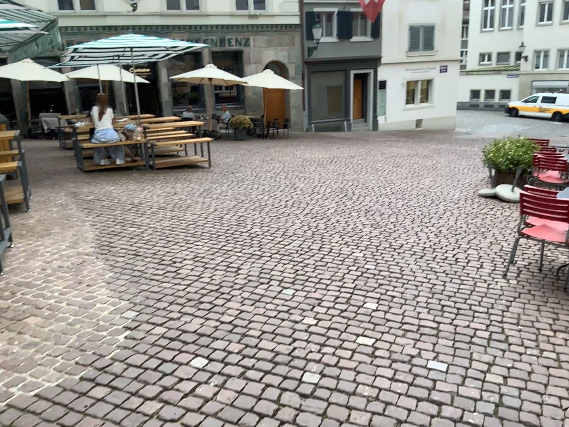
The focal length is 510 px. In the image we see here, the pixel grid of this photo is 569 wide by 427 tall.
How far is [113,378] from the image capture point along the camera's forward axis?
2651 millimetres

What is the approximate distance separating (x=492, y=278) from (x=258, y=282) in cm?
201

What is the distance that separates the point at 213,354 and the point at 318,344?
2.11 feet

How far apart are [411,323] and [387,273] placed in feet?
3.41

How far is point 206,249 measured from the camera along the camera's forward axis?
4938 millimetres

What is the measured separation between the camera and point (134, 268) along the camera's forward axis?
4354 millimetres

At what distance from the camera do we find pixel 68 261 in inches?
177

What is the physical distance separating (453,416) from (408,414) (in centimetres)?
21

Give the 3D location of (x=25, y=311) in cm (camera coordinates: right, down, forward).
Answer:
(-178, 67, 346)

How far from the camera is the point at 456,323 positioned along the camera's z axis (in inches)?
137

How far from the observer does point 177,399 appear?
8.13 ft

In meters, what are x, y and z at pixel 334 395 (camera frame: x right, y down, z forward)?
(0.25, 0.92, 2.57)

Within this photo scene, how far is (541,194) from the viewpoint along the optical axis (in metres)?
3.95

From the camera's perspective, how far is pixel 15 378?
8.69 feet

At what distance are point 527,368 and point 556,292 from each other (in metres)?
1.47

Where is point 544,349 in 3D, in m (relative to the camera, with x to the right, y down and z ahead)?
(1.61, 0.84, 3.14)

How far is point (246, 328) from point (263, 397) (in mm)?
813

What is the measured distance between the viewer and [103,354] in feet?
9.48
